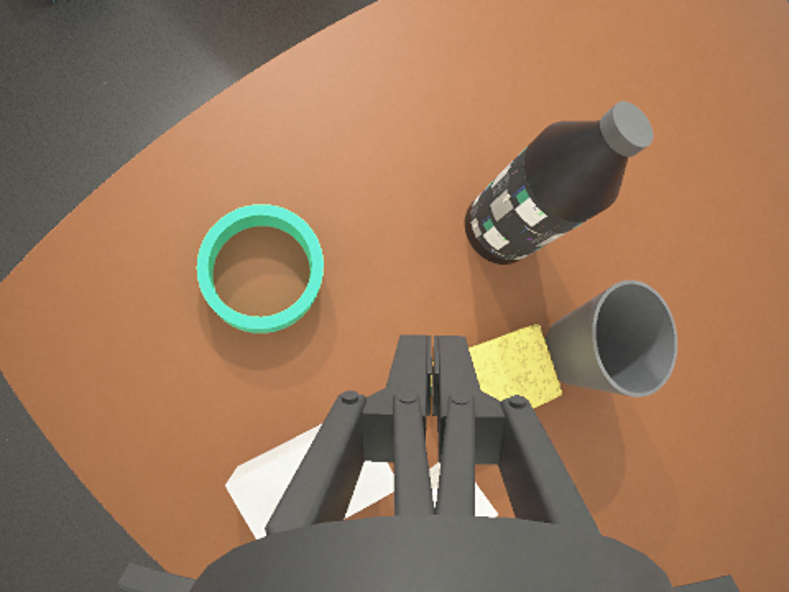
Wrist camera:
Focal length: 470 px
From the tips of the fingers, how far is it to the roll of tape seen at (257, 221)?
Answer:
22.9 cm
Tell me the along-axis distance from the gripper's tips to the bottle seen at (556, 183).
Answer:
13.2 cm
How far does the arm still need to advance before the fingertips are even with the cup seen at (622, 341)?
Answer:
20.2 cm
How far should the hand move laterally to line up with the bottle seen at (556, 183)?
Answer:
7.6 cm to the right
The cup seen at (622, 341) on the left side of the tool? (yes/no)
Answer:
no
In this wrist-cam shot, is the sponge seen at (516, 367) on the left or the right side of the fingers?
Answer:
right
